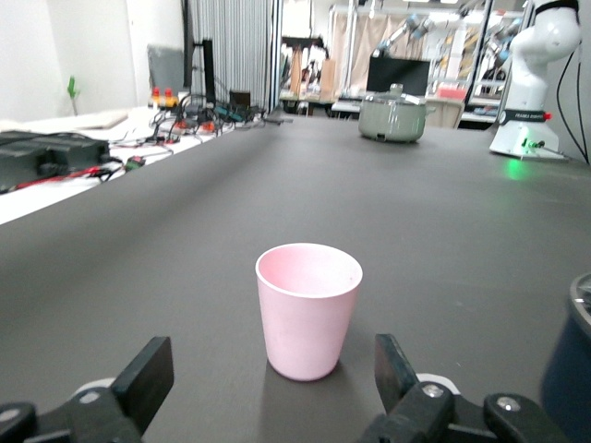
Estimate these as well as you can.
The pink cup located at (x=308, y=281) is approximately 2.6 inches in width.
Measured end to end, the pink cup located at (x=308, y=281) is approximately 3.9 inches.
